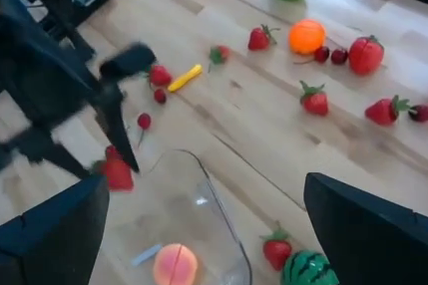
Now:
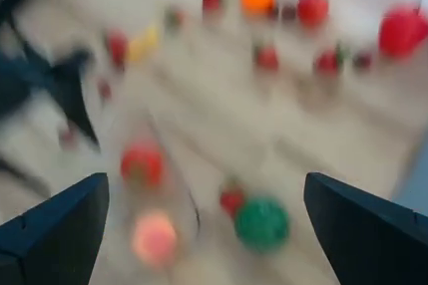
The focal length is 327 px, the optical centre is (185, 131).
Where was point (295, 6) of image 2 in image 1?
[347, 52]
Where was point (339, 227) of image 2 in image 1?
on the gripper
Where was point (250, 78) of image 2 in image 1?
[297, 121]
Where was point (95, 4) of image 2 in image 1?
[139, 34]
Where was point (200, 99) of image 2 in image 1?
[243, 139]
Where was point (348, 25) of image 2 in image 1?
[404, 75]
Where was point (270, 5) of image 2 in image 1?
[321, 49]
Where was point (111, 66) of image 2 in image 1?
[152, 98]
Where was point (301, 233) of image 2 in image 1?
out of view
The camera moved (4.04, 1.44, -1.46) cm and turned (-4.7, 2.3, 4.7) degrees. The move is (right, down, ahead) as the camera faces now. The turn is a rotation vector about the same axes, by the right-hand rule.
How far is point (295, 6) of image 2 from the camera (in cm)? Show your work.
In image 1: (347, 52)
Lens distortion: small
Without the rotation = (347, 52) rotated by (4.7, -2.3, -4.7) degrees = (327, 12)
Parallax in x = 327 - 295 = 32 px
Pixels from centre = 327 - 185 = 142 px
Depth = (focal length * move right - pixels from centre * move ahead) / parallax = (327 * 4.04 - 142 * (-1.46)) / 32 = (1321.08 - (-207.32)) / 32 = 1528.4 / 32 = 47.8 cm
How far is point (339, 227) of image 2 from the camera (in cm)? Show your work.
In image 1: it moves with the camera, so can't triangulate
Depth by eye ~ 8.8 cm
